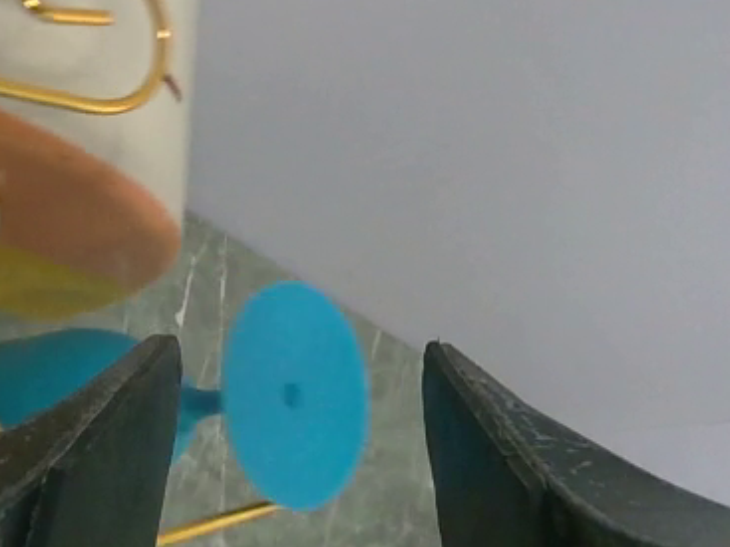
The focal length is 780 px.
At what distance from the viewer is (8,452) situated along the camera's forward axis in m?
0.086

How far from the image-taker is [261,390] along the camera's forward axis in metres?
0.246

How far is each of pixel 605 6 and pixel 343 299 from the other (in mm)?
446

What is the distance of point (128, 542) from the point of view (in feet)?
0.336

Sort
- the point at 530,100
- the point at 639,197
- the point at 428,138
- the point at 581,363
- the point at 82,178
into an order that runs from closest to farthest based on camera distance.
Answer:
the point at 82,178 → the point at 530,100 → the point at 428,138 → the point at 639,197 → the point at 581,363

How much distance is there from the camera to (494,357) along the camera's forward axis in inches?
34.33

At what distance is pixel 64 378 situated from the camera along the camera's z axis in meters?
0.291

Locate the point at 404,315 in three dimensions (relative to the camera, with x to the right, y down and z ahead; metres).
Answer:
(0.040, 0.043, 0.821)

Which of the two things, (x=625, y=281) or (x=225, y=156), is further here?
(x=625, y=281)

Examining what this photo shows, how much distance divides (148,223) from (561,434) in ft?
0.753

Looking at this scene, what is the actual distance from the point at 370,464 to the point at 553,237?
304 millimetres

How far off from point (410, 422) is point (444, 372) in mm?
750

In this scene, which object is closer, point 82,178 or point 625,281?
point 82,178

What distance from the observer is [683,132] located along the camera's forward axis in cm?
50.0

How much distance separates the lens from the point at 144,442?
110mm

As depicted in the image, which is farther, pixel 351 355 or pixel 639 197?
pixel 639 197

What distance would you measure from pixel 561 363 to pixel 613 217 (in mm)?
324

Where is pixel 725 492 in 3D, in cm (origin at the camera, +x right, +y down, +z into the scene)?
(42.0, 25.6, 94.6)

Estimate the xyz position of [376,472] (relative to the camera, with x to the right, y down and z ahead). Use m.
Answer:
(0.011, 0.202, 0.798)

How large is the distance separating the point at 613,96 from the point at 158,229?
0.302 m

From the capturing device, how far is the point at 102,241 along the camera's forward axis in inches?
12.08

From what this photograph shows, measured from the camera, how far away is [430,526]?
0.860 meters

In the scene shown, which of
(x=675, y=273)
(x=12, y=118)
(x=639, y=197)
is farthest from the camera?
(x=675, y=273)
